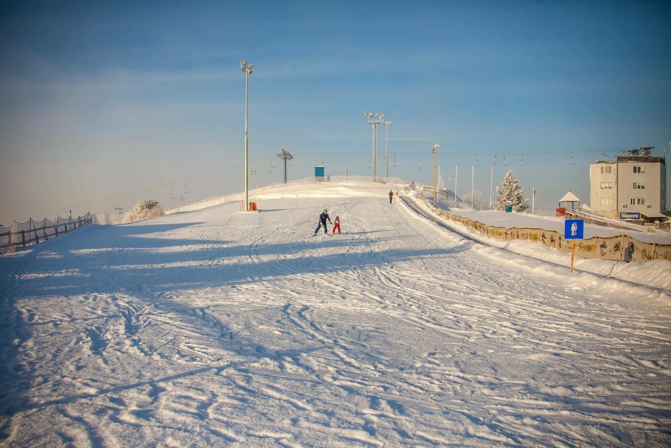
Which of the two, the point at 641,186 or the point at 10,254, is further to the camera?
the point at 641,186

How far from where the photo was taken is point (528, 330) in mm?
8805

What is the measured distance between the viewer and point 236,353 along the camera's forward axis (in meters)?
7.41

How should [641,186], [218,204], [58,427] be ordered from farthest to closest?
[641,186], [218,204], [58,427]

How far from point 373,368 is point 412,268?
11.2 meters

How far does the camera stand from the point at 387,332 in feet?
29.0

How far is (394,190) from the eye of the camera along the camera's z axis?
2744 inches

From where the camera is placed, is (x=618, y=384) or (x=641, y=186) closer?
(x=618, y=384)

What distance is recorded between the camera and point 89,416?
5.12 metres

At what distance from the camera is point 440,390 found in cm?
588

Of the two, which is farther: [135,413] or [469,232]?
[469,232]

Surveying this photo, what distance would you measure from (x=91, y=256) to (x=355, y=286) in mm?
13292

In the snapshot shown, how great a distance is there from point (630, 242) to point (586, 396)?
1412 cm

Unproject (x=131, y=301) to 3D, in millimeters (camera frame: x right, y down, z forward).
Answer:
(-5780, 2206, 11594)

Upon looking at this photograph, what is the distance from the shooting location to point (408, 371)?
6.61 m

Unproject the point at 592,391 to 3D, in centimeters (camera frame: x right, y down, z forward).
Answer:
(360, 234, 571)

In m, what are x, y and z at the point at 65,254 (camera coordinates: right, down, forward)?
(-12.99, 1.46, 19.69)

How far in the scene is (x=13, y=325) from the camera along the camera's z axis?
30.1 ft

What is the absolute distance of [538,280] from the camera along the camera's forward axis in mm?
14648

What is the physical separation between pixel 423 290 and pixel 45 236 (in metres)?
22.8

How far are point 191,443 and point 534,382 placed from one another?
15.8 ft

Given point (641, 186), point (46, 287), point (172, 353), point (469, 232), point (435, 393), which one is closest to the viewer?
point (435, 393)

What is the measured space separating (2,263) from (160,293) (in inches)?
379
